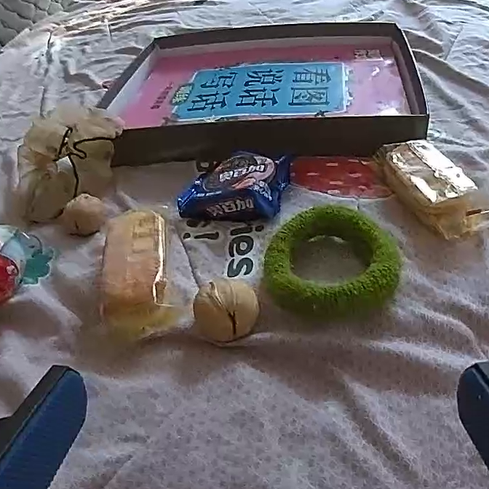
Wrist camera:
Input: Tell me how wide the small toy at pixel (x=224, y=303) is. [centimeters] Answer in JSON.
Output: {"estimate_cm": 3}
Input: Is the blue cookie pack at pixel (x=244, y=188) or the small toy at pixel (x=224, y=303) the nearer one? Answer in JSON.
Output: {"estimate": "small toy"}
